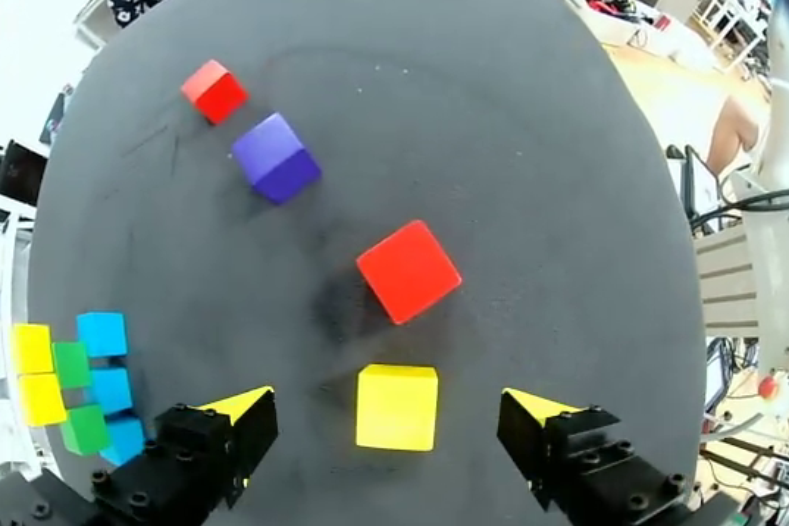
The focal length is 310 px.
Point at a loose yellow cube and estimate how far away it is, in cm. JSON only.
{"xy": [400, 388], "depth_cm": 10.9}
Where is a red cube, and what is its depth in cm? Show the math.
Position in the image: (409, 272)
Endpoints: (386, 238), (431, 305)
Apparent span = √((431 - 386)² + (305 - 238)²) = 81 px
Physical span ≈ 3.0 cm
Distance from the camera = focal length × physical span / apparent span = 310 × 3.0 / 81 = 11.5 cm
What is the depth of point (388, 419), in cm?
10.8
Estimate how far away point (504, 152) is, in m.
0.147
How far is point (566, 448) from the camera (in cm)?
6.1
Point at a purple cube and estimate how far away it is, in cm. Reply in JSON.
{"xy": [276, 157], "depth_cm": 12.6}
